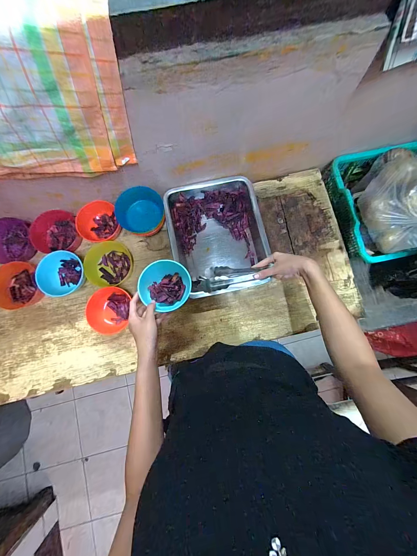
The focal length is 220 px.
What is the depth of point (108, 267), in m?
0.545
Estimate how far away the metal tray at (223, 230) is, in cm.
58.3
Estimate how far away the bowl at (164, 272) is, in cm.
49.6
